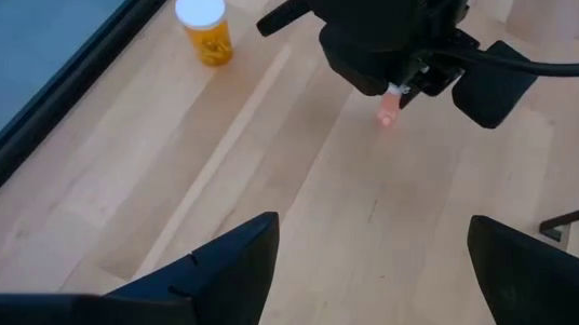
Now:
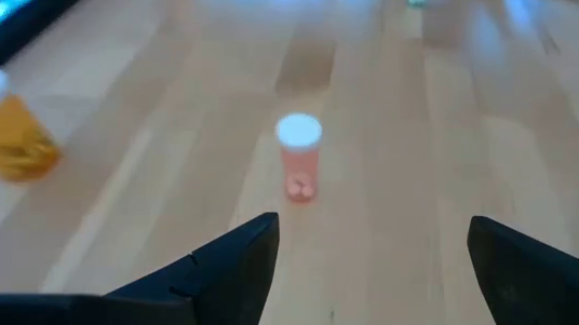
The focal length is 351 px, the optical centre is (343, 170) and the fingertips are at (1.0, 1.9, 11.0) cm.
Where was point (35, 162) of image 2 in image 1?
[220, 56]
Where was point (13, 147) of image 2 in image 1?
[215, 47]
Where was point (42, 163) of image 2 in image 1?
[224, 58]
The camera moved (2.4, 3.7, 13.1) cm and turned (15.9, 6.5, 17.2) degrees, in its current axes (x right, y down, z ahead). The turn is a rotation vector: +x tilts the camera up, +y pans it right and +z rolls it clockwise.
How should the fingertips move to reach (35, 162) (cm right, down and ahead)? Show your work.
Same point in image 1: (220, 56)
Lens distortion: small
With the camera's turn undone = (220, 56) rotated by (-15.9, -6.5, -17.2) degrees = (164, 200)
Shift in x = 164 - 35 = 129 px
Pixels from centre = 164 - 343 = -179 px
Depth = (focal length × move right - pixels from centre × move ahead) / shift = (351 × 2.4 - (-179) × 13.1) / 129 = (842.4 - (-2344.9)) / 129 = 3187.3 / 129 = 24.7 cm
Right of the camera ≈ -22.0 cm
Down from the camera ≈ -0.6 cm
Offset = (right, down, depth) - fingertips = (-22.0, -0.6, 24.7) - (1.0, 1.9, 11.0) = (-23.0, -2.5, 13.7) cm
Between the fingers? no
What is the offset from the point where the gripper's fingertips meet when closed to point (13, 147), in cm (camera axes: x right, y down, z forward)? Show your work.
Same point in image 1: (215, 47)
Lens distortion: small
With the camera's turn undone = (215, 47) rotated by (-15.9, -6.5, -17.2) degrees = (158, 193)
Shift in x = 158 - 13 = 145 px
Pixels from centre = 158 - 343 = -185 px
Depth = (focal length × move right - pixels from centre × move ahead) / shift = (351 × 2.4 - (-185) × 13.1) / 145 = (842.4 - (-2423.5)) / 145 = 3265.9 / 145 = 22.5 cm
Right of the camera ≈ -21.5 cm
Down from the camera ≈ -1.5 cm
Offset = (right, down, depth) - fingertips = (-21.5, -1.5, 22.5) - (1.0, 1.9, 11.0) = (-22.5, -3.4, 11.5) cm
Between the fingers? no
